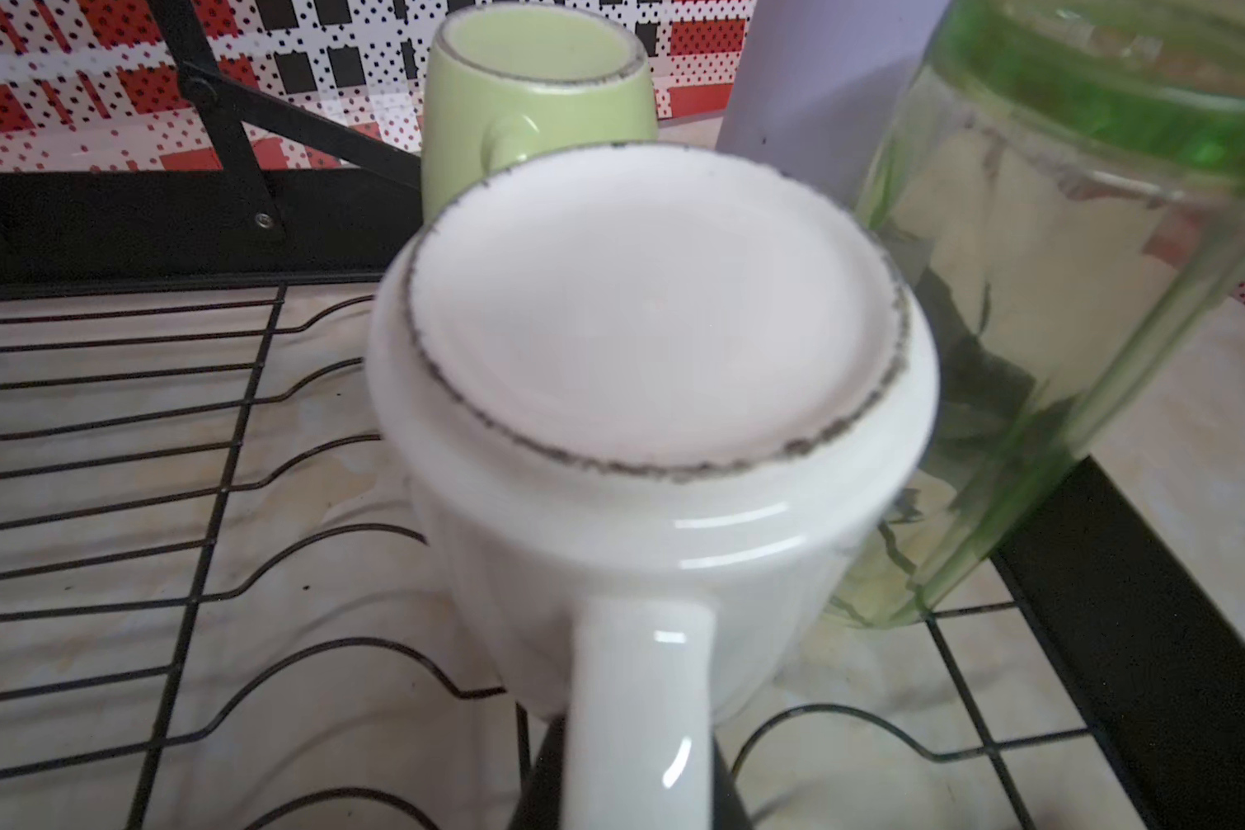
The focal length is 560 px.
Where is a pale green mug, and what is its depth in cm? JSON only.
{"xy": [541, 82], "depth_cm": 13.8}
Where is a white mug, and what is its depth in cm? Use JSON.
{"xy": [655, 367], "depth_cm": 6.6}
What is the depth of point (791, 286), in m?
0.075
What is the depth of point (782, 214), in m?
0.083
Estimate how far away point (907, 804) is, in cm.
15.6
